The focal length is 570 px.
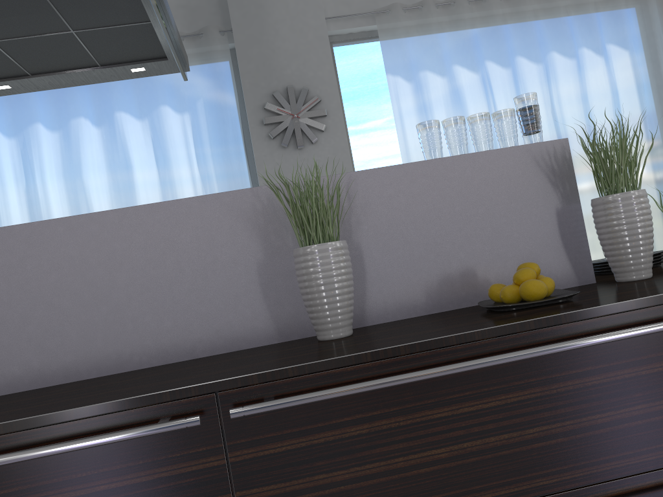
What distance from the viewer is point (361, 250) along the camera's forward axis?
1.65 meters

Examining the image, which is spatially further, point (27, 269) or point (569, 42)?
point (569, 42)

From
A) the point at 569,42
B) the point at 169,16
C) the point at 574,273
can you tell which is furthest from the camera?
the point at 569,42

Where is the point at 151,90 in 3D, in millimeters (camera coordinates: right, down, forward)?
(-1427, -1253, 4545)

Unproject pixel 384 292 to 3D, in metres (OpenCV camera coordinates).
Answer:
(0.15, 0.13, 1.65)

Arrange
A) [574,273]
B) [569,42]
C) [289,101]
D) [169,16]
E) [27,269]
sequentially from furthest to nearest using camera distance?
[569,42], [289,101], [169,16], [574,273], [27,269]

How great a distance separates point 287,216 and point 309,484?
26.6 inches

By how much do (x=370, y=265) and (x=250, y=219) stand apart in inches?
14.4

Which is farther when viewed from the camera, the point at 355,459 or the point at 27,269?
the point at 27,269

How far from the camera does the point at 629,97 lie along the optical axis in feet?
16.3

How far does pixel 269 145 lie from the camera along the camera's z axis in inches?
179

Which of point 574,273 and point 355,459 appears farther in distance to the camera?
point 574,273

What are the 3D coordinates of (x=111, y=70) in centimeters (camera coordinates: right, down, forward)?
(-94, -76, 245)

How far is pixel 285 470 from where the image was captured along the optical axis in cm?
114

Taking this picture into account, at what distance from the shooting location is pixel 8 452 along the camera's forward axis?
1082mm

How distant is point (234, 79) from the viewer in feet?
15.2

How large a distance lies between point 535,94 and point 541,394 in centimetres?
98

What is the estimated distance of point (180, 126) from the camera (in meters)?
4.52

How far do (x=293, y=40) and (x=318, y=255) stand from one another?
359 cm

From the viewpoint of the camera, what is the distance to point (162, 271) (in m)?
1.59

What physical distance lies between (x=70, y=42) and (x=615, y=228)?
198 cm

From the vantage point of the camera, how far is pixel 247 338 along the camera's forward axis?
5.27ft

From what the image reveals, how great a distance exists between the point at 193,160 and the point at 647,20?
13.4 ft
